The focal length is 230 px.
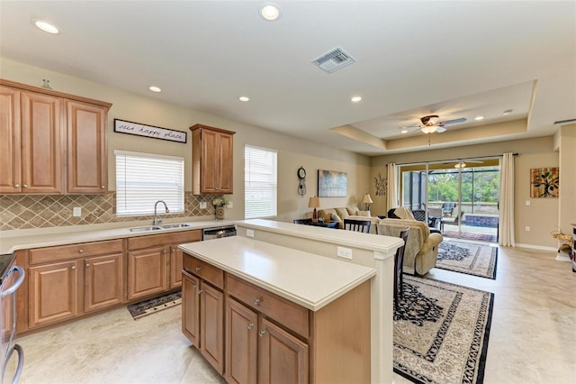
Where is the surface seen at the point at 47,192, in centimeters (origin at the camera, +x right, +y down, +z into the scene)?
(-262, 0, 255)

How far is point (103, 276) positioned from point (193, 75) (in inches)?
102

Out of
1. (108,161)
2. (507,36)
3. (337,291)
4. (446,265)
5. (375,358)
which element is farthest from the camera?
(446,265)

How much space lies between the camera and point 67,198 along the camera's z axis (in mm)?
2914

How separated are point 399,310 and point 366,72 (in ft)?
9.52

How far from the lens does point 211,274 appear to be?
72.3 inches

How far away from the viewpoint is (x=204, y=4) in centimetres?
179

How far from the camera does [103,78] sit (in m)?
2.99

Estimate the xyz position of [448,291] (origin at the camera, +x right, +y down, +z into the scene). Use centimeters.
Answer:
(235, 145, 343)

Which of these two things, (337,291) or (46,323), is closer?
(337,291)

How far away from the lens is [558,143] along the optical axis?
16.5 feet

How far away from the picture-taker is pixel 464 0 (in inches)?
67.6

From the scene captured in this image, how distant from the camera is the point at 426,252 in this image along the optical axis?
12.7 feet

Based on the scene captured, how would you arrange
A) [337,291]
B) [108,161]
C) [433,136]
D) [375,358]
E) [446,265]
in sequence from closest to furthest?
1. [337,291]
2. [375,358]
3. [108,161]
4. [446,265]
5. [433,136]

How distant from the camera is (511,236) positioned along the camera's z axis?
240 inches

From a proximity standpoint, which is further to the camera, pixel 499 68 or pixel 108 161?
pixel 108 161

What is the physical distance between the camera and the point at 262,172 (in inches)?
207

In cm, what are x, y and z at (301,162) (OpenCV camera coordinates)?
(34, -77, 619)

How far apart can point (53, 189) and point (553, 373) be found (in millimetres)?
5020

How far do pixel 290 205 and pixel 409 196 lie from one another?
16.4 feet

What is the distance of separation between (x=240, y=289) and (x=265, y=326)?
11.6 inches

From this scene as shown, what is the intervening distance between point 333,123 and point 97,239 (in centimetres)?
427

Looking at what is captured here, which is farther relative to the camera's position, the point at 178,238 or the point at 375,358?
the point at 178,238
